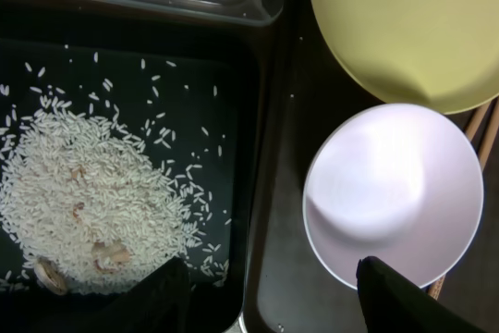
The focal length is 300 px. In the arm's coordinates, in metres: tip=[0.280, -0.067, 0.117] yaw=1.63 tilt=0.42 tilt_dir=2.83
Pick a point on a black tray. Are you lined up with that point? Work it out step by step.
Black tray: pixel (214, 59)
Spot straight below the gripper: (243, 205)
Error right in the image: about -0.019 m
Error up in the image: about 0.100 m
Image right, in the arm's axes = (cos(yaw), sin(yaw)) = (cos(1.63), sin(1.63)) = (-0.059, 0.998)
Image up, in the arm's axes = (-sin(yaw), cos(yaw)) = (-0.998, -0.059)
Move = error right * image right + error up * image up = -0.019 * (-0.059, 0.998) + 0.100 * (-0.998, -0.059) = (-0.099, -0.025) m
Target = tip + move = (0.280, -0.067) + (-0.099, -0.025) = (0.181, -0.092) m
Distance to move = sqrt((-0.099)^2 + (-0.025)^2) = 0.102 m
Lined up (within 0.02 m)? 0.102 >= 0.02, so no
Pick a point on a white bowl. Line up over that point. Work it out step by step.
White bowl: pixel (393, 206)
Spot straight below the gripper: (243, 205)
Error right in the image: about 0.116 m
Error up in the image: about -0.005 m
Image right, in the arm's axes = (cos(yaw), sin(yaw)) = (cos(1.63), sin(1.63)) = (-0.059, 0.998)
Image up, in the arm's axes = (-sin(yaw), cos(yaw)) = (-0.998, -0.059)
Move = error right * image right + error up * image up = 0.116 * (-0.059, 0.998) + (-0.005) * (-0.998, -0.059) = (-0.002, 0.116) m
Target = tip + move = (0.280, -0.067) + (-0.002, 0.116) = (0.278, 0.049) m
Distance to move = sqrt((-0.002)^2 + 0.116^2) = 0.116 m
Lined up before the move (within 0.02 m)? 0.116 >= 0.02, so no
